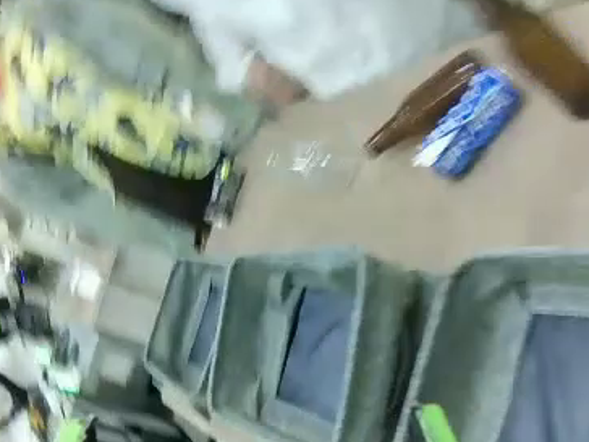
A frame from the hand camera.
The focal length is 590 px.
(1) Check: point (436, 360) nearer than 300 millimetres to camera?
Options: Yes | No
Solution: No
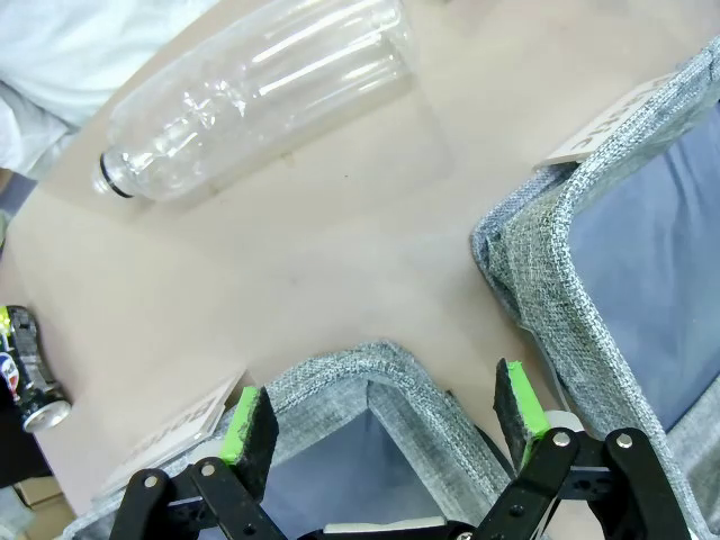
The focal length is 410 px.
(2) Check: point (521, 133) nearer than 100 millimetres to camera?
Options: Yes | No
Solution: No
